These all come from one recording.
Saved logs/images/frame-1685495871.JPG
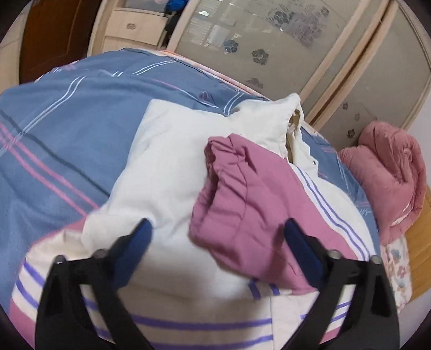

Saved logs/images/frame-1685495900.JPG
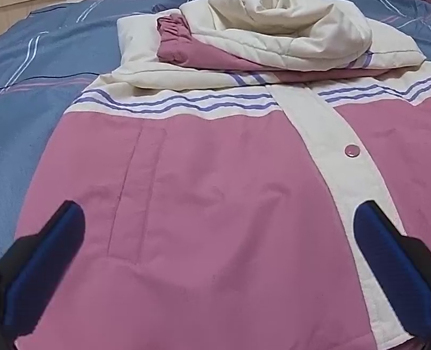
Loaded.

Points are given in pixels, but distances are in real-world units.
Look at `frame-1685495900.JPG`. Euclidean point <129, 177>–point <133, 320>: 11.2cm
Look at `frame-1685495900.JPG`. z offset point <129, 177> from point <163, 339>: 7.1cm
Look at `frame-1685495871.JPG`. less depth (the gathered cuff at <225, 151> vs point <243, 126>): the gathered cuff at <225, 151>
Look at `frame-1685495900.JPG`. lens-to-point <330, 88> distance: 38.1cm
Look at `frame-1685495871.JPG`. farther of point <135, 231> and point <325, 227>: point <325, 227>
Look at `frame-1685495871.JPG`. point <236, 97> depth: 48.5cm
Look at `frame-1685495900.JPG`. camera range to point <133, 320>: 18.4cm
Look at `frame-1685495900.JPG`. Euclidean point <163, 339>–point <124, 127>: 19.2cm
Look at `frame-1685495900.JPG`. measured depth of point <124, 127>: 29.6cm
